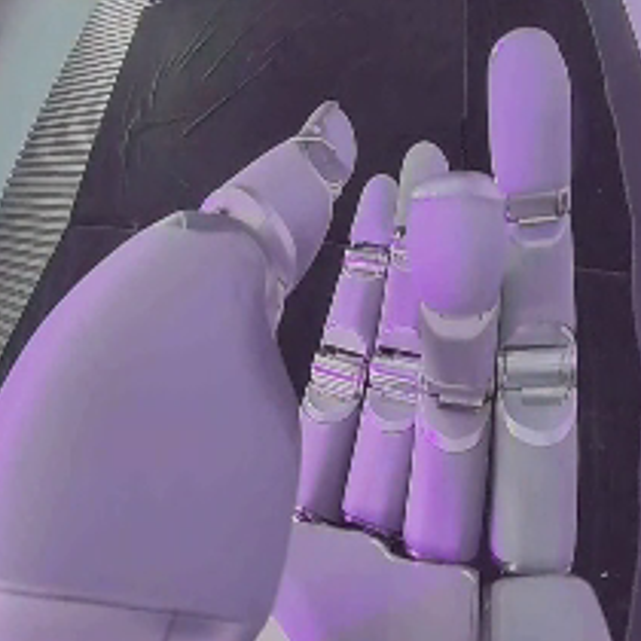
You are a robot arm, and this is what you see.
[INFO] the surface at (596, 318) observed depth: 603mm
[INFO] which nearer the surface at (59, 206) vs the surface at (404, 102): The surface at (404, 102)
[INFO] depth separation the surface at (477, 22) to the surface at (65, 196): 509mm
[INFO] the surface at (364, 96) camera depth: 799mm
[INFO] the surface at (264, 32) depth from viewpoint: 953mm
